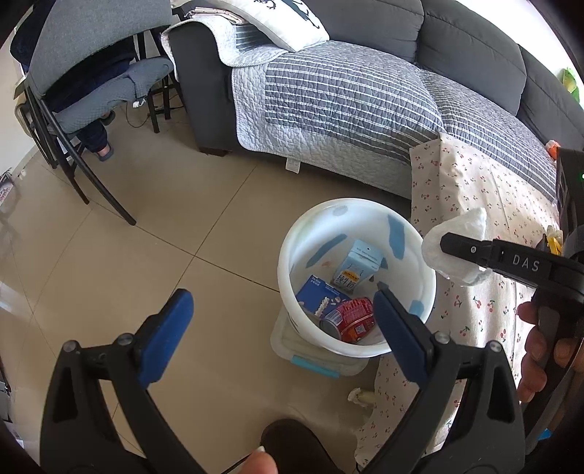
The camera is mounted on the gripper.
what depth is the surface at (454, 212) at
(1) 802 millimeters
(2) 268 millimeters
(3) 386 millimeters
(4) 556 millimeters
2
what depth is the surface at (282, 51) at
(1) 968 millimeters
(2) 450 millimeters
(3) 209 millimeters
2
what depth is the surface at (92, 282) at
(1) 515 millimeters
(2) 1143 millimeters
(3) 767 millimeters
1
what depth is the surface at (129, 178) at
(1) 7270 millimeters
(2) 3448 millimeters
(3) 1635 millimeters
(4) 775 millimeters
4
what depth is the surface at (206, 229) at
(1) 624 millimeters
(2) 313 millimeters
1
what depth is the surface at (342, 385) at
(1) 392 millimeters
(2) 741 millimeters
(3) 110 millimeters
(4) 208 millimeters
1
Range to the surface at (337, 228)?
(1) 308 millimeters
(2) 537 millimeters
1
